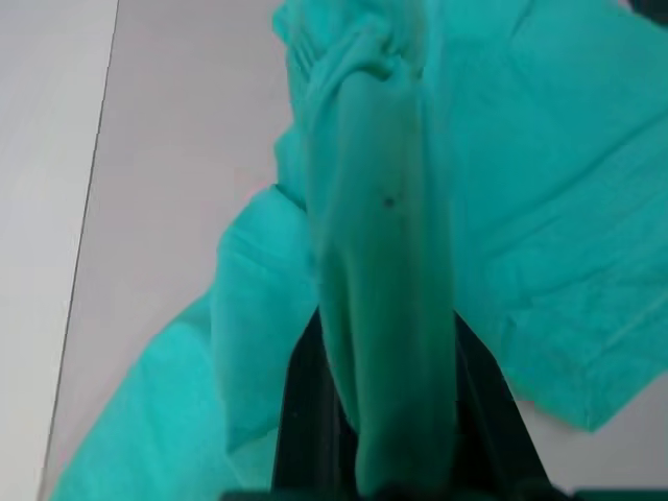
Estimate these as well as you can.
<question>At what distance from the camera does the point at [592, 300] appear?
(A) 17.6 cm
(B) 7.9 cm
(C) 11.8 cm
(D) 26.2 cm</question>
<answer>(A)</answer>
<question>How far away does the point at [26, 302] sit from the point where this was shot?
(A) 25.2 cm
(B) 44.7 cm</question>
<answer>(A)</answer>
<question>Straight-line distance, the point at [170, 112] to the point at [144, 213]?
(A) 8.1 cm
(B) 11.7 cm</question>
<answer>(A)</answer>
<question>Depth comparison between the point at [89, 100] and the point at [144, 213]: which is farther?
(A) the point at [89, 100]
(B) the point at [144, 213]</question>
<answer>(A)</answer>
